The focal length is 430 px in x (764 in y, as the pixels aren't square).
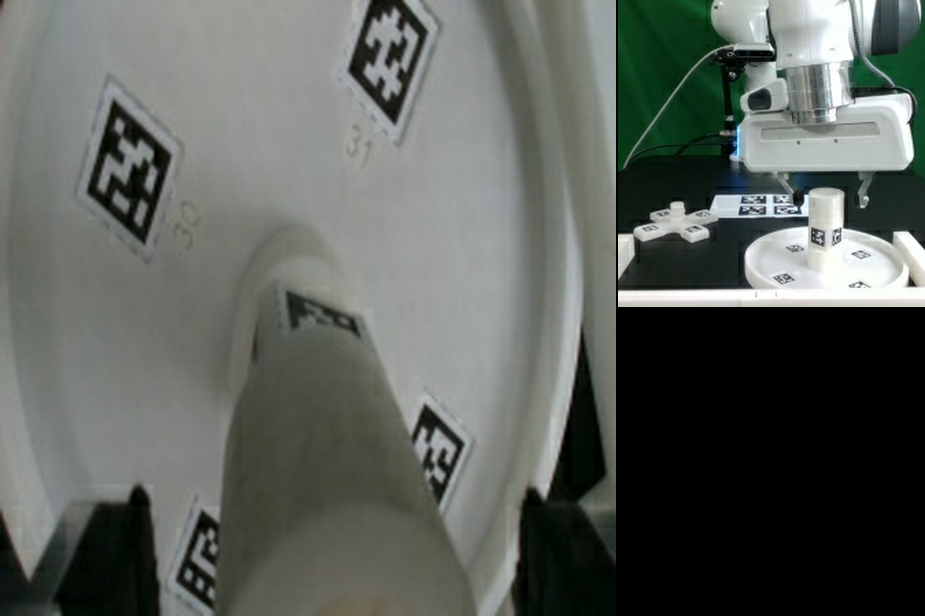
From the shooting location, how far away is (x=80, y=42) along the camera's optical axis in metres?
0.135

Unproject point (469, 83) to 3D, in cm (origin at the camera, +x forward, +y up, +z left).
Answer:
(15.1, 4.3, -5.4)

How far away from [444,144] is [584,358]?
8.1 centimetres

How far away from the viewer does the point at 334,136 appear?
0.149 metres

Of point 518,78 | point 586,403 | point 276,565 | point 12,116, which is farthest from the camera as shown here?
point 586,403

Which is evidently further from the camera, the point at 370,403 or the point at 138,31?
the point at 138,31

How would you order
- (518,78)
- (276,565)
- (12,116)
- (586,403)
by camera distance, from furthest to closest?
1. (586,403)
2. (518,78)
3. (12,116)
4. (276,565)

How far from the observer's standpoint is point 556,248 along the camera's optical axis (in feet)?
0.514

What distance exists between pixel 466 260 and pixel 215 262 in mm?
91

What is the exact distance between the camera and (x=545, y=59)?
0.143 meters

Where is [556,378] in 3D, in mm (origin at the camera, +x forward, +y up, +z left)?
(160, -16, -90)

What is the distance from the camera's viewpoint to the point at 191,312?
0.153 m

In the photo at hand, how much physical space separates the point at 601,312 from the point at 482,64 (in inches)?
2.71

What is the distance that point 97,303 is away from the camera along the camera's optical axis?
0.489 ft

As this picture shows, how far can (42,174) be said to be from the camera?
0.140m

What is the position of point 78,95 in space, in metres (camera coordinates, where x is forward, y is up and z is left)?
(0.137, 0.037, 0.074)

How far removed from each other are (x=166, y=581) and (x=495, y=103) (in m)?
0.158

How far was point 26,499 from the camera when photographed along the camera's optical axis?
0.148 meters

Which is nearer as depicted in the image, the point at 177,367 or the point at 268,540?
the point at 268,540

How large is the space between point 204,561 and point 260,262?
0.072 metres

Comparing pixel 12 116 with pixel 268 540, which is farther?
pixel 12 116

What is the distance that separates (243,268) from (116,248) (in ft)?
0.138

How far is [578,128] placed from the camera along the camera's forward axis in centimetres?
14.2
